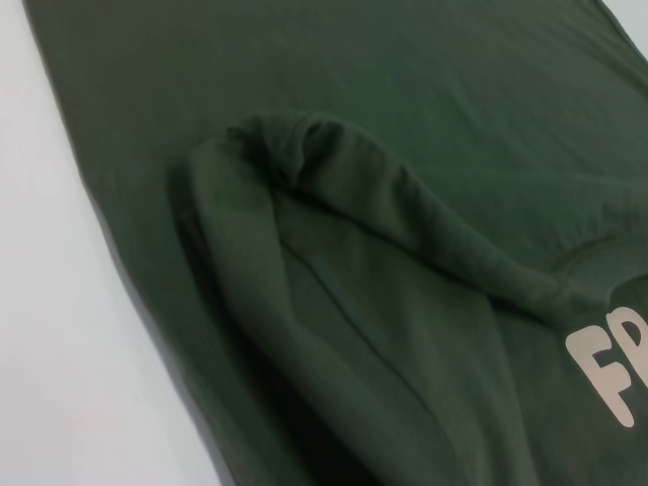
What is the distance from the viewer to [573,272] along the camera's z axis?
32.4 centimetres

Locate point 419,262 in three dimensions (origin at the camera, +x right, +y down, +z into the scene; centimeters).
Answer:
(4.6, 0.7, 27.9)

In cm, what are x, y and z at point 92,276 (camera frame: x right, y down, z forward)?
(-7.5, 1.0, 20.8)

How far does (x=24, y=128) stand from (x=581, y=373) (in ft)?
0.84

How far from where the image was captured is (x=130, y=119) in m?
0.25

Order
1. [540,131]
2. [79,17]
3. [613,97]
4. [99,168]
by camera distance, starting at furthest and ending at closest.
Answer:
[613,97] → [540,131] → [79,17] → [99,168]

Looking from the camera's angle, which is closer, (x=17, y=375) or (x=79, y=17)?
(x=17, y=375)

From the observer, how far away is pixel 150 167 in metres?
0.24

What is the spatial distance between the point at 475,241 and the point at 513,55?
216 mm

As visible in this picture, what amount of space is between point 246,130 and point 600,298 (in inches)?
7.90

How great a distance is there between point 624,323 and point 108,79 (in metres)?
0.28

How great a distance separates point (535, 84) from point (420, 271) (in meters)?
0.23

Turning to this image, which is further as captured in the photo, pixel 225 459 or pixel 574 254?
pixel 574 254

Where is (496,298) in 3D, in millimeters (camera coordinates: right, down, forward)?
(84, 24, 289)

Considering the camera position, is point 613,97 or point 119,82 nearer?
point 119,82

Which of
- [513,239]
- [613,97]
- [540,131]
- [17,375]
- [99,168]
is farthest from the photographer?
[613,97]

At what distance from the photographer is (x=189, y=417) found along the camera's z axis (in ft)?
0.64

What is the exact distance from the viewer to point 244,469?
0.19 metres

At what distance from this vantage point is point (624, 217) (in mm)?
381

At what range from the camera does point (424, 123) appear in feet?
1.13

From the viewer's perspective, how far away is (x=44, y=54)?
0.828 ft

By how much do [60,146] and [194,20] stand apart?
111 mm

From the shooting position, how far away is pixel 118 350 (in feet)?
0.65
